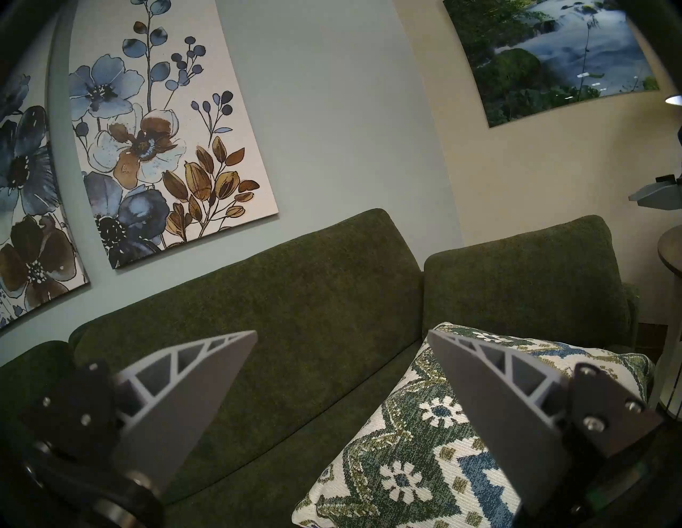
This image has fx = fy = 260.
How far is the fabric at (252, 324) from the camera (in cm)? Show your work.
Real size ≈ 43.5 cm
Edges: (222, 268), (306, 423)
Size in pixels = √((306 - 222)² + (423 - 268)²) = 176 px
Depth = focal length × real size / size in pixels = 260 × 43.5 / 176 = 64.3 cm
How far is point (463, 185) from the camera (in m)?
1.58
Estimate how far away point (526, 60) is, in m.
1.01
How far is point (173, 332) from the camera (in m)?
0.54
